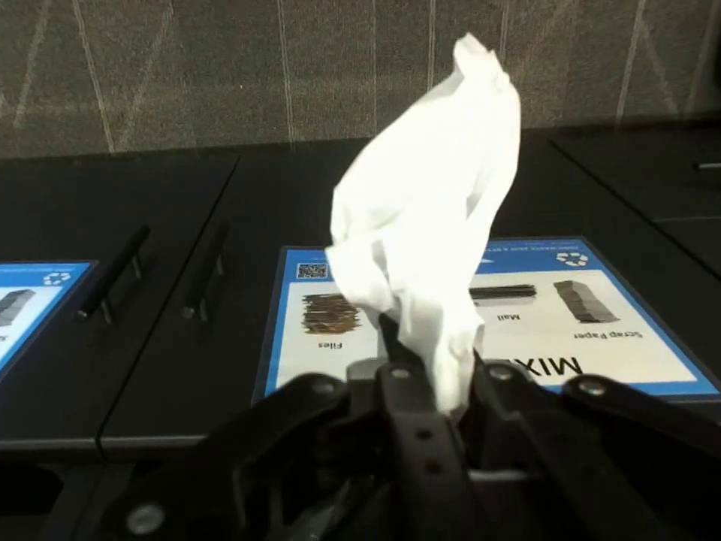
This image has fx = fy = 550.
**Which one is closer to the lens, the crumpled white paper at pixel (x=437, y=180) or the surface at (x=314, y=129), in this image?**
the crumpled white paper at pixel (x=437, y=180)

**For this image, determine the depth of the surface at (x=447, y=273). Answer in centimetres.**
14 cm

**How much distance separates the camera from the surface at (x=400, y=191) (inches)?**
6 in

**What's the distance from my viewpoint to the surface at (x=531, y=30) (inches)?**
34 in

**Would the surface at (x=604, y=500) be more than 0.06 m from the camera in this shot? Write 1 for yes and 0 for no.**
1

